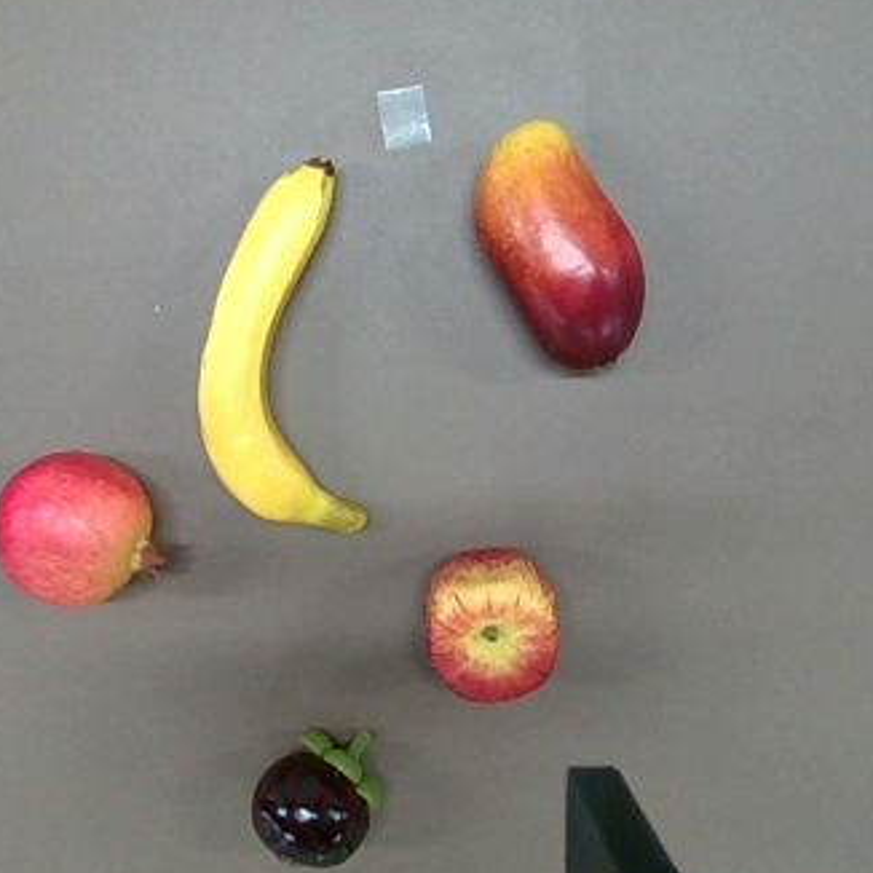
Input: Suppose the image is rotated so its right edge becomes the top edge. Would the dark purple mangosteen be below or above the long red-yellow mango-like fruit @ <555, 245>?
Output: below
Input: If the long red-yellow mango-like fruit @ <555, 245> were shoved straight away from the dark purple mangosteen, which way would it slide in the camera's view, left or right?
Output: right
